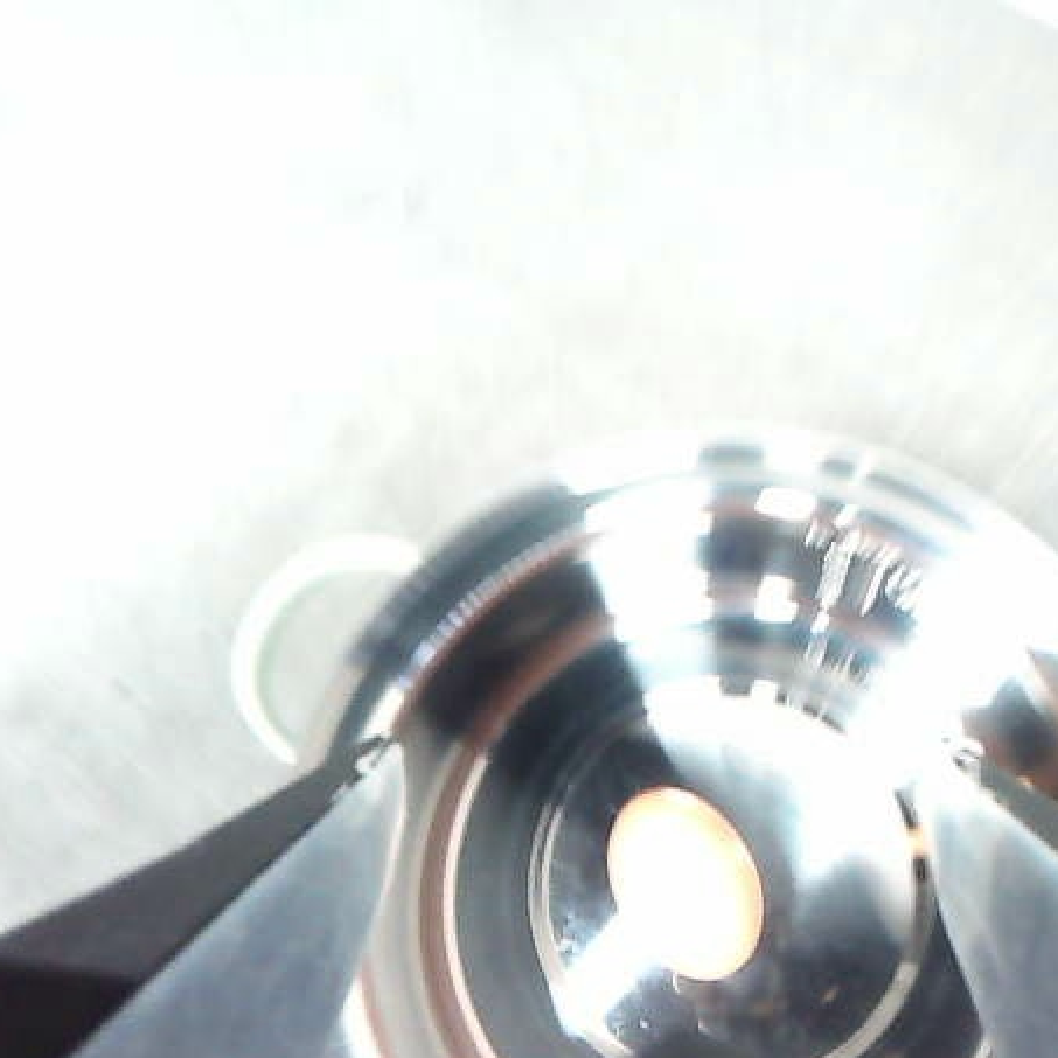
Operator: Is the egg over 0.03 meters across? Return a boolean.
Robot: true
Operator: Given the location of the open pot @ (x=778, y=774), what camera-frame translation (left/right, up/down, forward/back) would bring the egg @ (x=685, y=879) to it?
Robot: 0.033 meters to the right, 0.035 meters up, 0.007 meters forward
